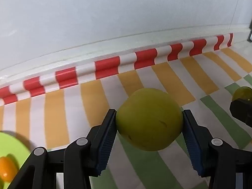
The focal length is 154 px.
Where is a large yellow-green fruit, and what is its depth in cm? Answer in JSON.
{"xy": [148, 119], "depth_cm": 9.2}
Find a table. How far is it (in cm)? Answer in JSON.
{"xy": [246, 53], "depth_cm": 38.3}
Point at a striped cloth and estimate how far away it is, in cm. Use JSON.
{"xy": [126, 83], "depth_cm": 26.7}
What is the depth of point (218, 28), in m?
0.374
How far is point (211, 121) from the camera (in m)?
0.220
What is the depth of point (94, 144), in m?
0.072
